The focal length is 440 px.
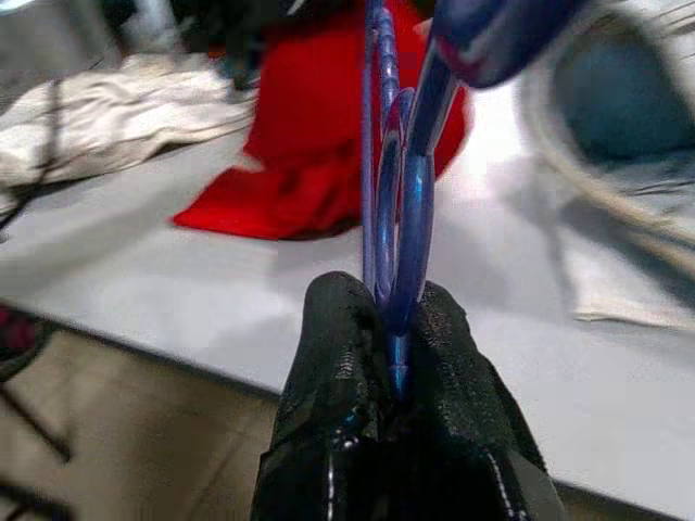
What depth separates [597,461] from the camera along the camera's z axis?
19.5cm

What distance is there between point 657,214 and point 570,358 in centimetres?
9.5

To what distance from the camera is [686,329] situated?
0.242m

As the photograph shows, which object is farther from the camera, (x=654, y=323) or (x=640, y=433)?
(x=654, y=323)

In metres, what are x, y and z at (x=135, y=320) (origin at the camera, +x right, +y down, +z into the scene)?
(-0.146, 0.046, 0.301)

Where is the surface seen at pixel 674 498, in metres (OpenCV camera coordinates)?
(0.137, 0.101, 0.180)

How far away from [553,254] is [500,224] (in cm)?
5.1

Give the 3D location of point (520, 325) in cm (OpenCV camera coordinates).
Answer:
(10.5, 4.2, 26.0)

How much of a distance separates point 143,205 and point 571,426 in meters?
0.392

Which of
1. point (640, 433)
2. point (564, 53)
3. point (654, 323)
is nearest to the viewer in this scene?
point (640, 433)

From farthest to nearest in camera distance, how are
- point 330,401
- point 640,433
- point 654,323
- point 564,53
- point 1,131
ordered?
point 1,131 > point 564,53 > point 654,323 > point 640,433 > point 330,401

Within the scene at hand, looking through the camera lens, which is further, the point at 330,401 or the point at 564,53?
the point at 564,53

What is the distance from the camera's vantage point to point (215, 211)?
15.31 inches

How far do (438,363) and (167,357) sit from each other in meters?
0.250

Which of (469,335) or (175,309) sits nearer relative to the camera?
(469,335)

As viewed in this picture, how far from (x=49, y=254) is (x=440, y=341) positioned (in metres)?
0.407

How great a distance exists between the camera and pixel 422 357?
0.217ft

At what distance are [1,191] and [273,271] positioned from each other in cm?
34.3

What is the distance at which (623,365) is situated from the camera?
9.06 inches

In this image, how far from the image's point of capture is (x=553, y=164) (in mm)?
291

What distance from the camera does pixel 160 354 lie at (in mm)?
277

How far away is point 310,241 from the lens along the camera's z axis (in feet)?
1.133

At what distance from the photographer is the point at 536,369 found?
235 mm
